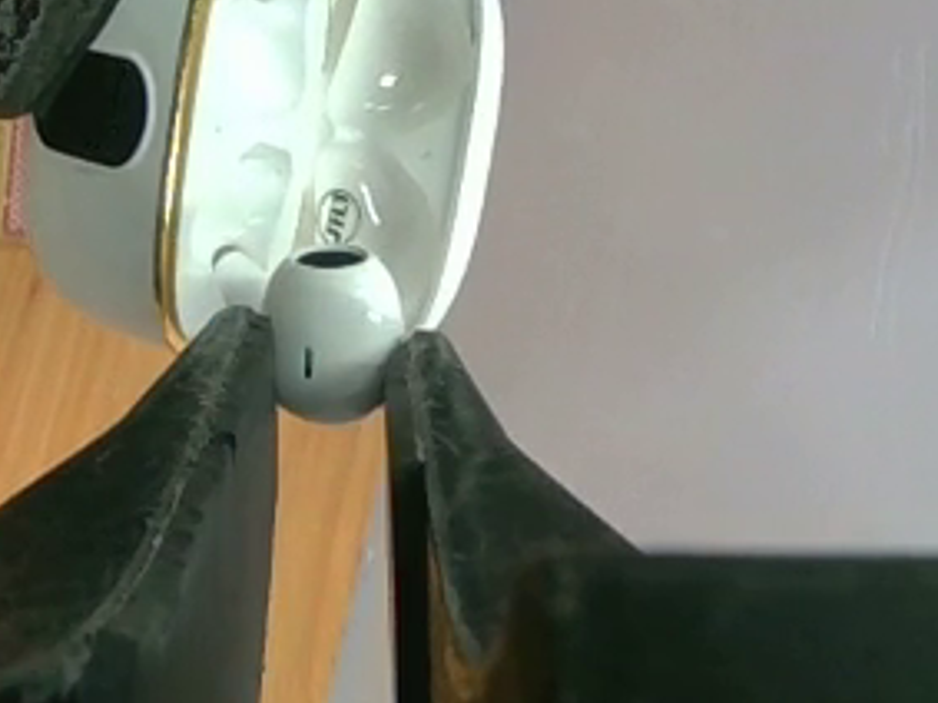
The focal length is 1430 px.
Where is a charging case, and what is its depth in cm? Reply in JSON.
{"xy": [270, 124], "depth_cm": 15.9}
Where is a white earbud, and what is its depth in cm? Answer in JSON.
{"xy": [326, 293], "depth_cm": 14.0}
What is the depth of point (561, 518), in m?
0.094
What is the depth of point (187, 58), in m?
0.148
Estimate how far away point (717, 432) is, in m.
0.660
